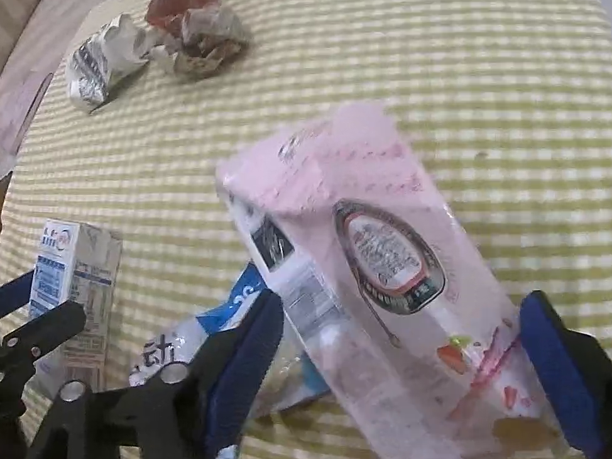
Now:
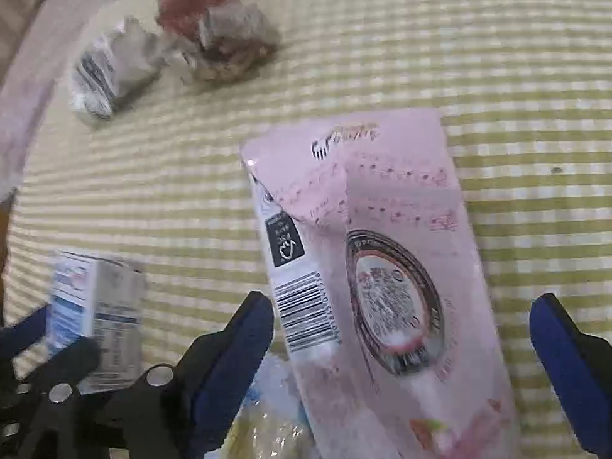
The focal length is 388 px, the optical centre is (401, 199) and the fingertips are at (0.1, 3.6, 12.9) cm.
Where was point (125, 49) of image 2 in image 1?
[118, 43]
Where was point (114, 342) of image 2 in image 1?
[89, 298]
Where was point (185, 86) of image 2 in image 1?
[168, 77]
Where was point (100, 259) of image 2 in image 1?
[82, 224]
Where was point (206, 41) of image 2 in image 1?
[186, 38]
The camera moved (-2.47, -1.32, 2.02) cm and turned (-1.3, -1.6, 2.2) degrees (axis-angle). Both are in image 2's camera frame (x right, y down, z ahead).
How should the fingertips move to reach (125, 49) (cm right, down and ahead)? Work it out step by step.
In image 1: (118, 43)
Lens distortion: too large to triangulate
Depth by eye ≈ 20.0 cm
Right of the camera ≈ -18.8 cm
Down from the camera ≈ -10.2 cm
From the fingertips = (right, down, depth) - fingertips = (-18.8, -10.2, 20.0) - (0.1, 3.6, 12.9) = (-18.9, -13.8, 7.1) cm
Between the fingers? no
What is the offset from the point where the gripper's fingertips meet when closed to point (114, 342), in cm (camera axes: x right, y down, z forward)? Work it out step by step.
In image 1: (89, 298)
Lens distortion: too large to triangulate
Depth by eye ≈ 15.0 cm
Right of the camera ≈ -14.9 cm
Down from the camera ≈ 7.4 cm
From the fingertips = (right, down, depth) - fingertips = (-14.9, 7.4, 15.0) - (0.1, 3.6, 12.9) = (-15.0, 3.8, 2.1) cm
Between the fingers? no
